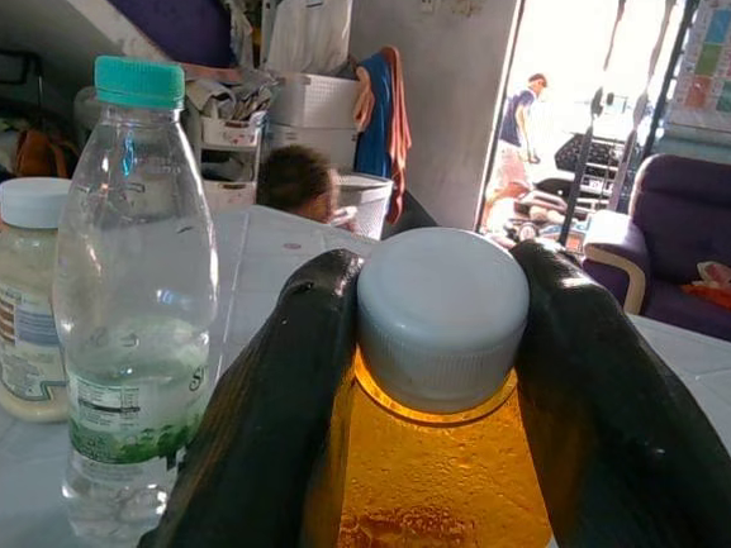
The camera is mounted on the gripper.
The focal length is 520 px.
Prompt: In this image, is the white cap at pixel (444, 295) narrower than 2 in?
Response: Yep

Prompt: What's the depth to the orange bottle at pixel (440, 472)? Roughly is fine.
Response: About 9 cm

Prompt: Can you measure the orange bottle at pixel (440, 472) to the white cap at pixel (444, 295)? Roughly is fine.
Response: About 4 cm

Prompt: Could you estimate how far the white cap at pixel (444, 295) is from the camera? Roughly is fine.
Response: About 8 cm

